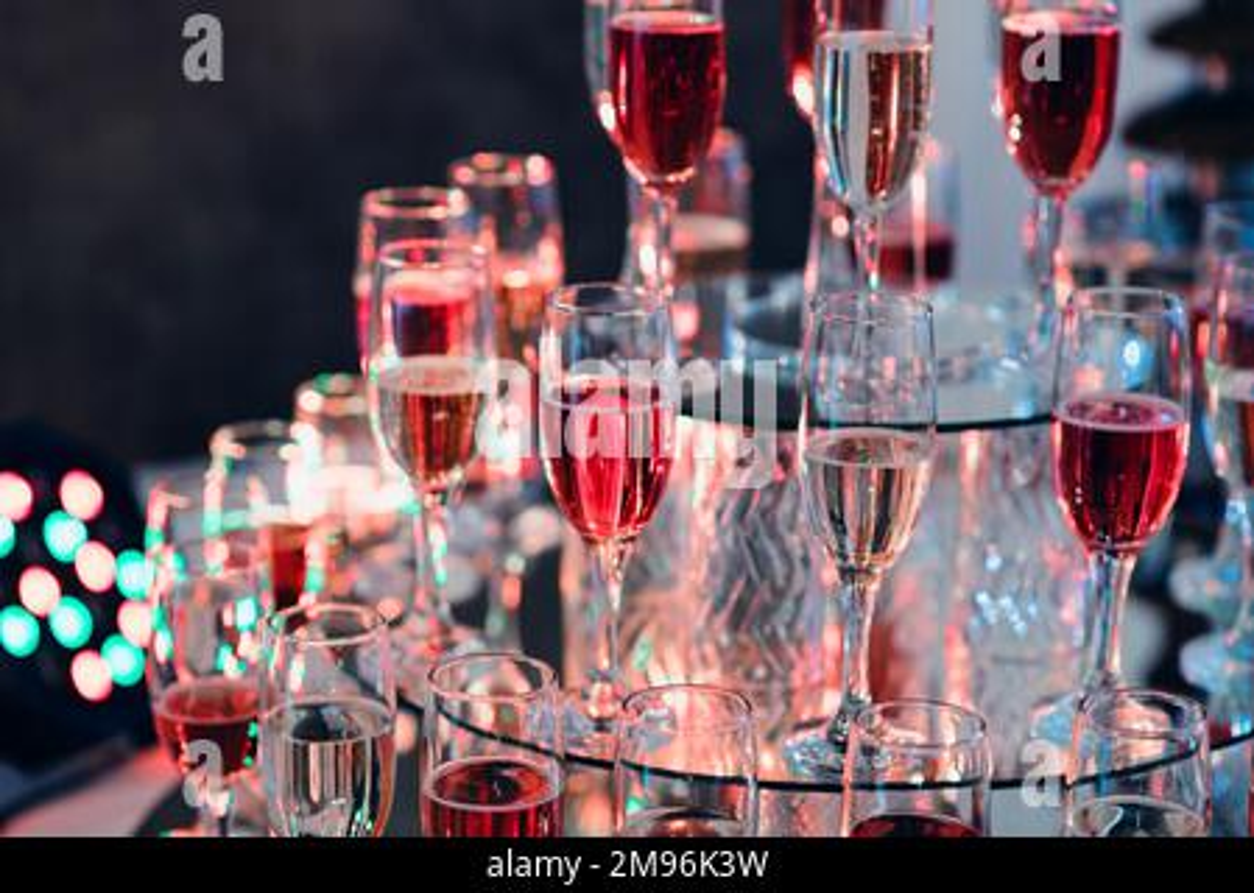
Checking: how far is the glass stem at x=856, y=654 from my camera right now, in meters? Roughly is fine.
That's 1.51 meters.
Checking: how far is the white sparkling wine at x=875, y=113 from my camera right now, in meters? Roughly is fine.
That's 1.55 meters.
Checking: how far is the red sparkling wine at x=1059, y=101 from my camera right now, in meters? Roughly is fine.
That's 1.61 meters.
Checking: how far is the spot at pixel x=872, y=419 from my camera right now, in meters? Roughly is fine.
That's 1.47 meters.
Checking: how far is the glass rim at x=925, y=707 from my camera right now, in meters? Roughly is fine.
That's 1.38 meters.
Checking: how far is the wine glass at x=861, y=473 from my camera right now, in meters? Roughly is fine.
That's 1.46 meters.
